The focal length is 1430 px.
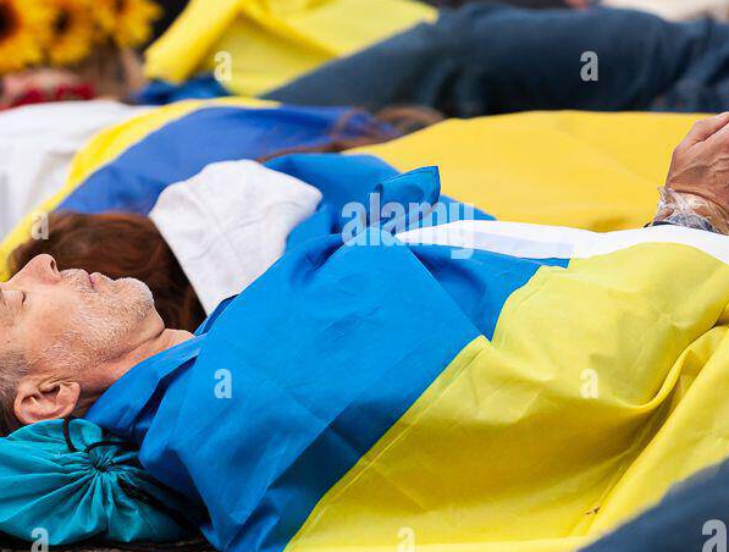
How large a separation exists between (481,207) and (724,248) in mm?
576

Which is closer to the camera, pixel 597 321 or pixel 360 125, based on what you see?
pixel 597 321

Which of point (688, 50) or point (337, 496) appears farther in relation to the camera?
point (688, 50)

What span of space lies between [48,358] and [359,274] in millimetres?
471

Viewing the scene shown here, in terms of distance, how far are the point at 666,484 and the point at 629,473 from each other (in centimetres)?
6

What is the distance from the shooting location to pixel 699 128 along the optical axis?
226 cm

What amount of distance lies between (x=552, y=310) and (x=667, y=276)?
170 mm

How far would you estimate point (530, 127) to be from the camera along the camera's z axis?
285 cm

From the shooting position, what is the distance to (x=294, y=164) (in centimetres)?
274

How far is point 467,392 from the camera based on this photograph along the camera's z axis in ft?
6.25

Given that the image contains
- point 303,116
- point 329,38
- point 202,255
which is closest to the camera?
point 202,255

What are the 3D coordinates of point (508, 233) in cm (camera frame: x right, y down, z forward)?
(22, -7, 223)

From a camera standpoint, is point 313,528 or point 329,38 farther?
point 329,38

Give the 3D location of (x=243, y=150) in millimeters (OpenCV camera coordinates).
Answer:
(-249, -258, 2960)

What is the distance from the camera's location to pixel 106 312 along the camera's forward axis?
2173 millimetres

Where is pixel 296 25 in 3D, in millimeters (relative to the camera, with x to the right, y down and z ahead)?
(-182, -668, 3820)

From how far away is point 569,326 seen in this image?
1.94 m

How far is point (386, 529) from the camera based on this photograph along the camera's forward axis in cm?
195

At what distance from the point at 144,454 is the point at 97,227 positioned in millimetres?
712

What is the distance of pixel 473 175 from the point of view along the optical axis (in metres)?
2.66

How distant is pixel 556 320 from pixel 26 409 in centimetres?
77

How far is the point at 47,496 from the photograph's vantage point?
1.98 m

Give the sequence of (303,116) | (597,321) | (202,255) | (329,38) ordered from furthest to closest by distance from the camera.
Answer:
(329,38)
(303,116)
(202,255)
(597,321)
